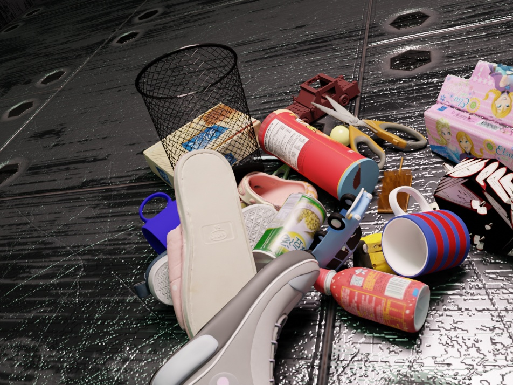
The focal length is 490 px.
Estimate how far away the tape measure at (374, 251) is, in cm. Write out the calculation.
Edge pixels: (361, 238), (394, 274)
Actual size across the view ≈ 6.6 cm
Size in the image = √((394 - 361)² + (274 - 238)²) = 49 px
Depth = focal length · actual size / size in the image = 490 · 6.6 / 49 = 66.0 cm
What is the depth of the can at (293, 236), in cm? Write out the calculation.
Edge pixels: (308, 195), (257, 271)
Actual size across the view ≈ 13.2 cm
Size in the image = √((308 - 257)² + (271 - 195)²) = 92 px
Depth = focal length · actual size / size in the image = 490 · 13.2 / 92 = 70.3 cm
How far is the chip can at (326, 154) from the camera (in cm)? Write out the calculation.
Edge pixels: (262, 123), (374, 191)
Actual size across the view ≈ 21.7 cm
Size in the image = √((374 - 262)² + (191 - 123)²) = 131 px
Depth = focal length · actual size / size in the image = 490 · 21.7 / 131 = 81.2 cm
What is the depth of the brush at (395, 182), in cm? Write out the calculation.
Edge pixels: (402, 157), (392, 213)
Actual size across the view ≈ 8.9 cm
Size in the image = √((402 - 392)² + (213 - 157)²) = 57 px
Depth = focal length · actual size / size in the image = 490 · 8.9 / 57 = 76.5 cm
